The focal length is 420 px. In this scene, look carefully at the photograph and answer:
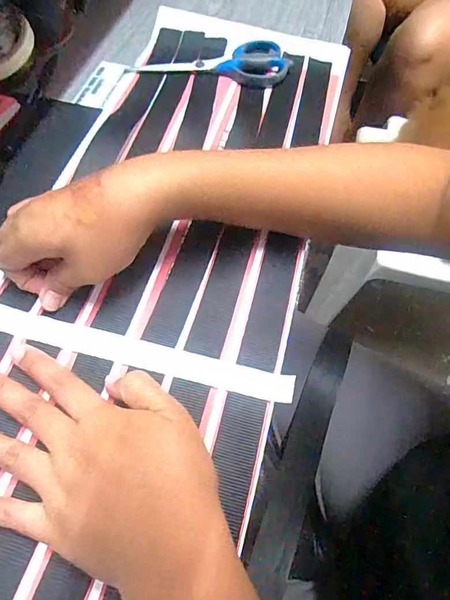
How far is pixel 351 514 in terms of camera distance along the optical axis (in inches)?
15.83

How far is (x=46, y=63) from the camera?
1.398 ft

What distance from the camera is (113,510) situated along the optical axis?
20.3cm

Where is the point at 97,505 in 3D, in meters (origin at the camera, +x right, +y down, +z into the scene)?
(-0.062, 0.100, 0.207)

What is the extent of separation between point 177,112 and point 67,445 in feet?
1.108

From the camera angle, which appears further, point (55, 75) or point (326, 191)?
point (55, 75)

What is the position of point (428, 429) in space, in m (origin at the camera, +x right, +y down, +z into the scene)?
(0.191, 0.122, 0.398)

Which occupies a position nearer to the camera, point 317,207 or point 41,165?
point 317,207

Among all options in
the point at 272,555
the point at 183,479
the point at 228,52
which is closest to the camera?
the point at 183,479

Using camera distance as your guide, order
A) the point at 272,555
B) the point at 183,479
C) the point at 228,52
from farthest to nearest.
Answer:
the point at 228,52 → the point at 272,555 → the point at 183,479

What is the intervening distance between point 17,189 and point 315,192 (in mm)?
306

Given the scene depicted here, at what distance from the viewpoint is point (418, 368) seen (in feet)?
3.374

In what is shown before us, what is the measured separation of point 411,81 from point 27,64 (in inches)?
29.18

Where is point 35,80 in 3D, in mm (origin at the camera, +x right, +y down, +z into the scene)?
(-183, -212, 408)

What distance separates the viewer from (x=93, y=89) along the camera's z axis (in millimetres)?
427

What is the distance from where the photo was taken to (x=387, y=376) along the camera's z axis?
18.30 inches

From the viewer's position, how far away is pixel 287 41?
0.452 m

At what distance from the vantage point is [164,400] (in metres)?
0.241

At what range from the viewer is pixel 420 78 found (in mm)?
839

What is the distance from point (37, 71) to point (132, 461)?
387mm

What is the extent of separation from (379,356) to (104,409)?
13.68 inches

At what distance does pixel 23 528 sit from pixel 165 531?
0.079 meters
